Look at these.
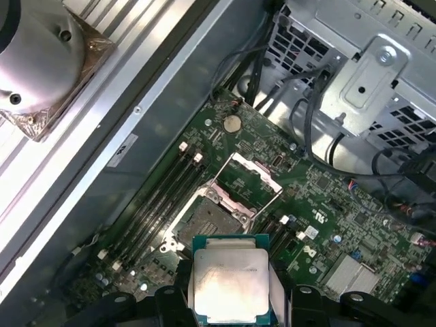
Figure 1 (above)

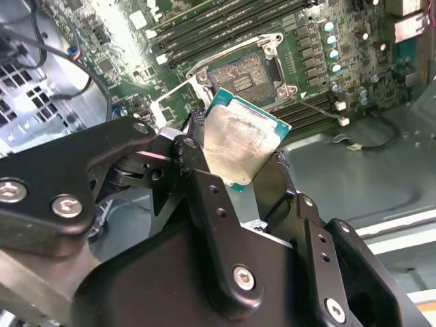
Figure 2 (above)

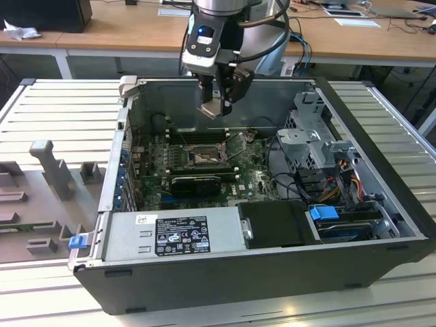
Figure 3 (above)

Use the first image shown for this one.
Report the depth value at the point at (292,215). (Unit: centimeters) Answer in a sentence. Its depth is about 30.3 centimeters.
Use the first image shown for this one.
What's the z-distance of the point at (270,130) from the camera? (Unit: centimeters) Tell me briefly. Estimated at 31.1 centimeters.
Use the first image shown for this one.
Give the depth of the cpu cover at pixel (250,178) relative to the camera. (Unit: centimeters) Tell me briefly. About 30.8 centimeters from the camera.
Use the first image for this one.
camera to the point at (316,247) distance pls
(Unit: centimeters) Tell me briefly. Depth: 30.2 centimeters.
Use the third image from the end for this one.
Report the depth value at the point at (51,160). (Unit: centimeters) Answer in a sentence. It's 33.8 centimeters away.
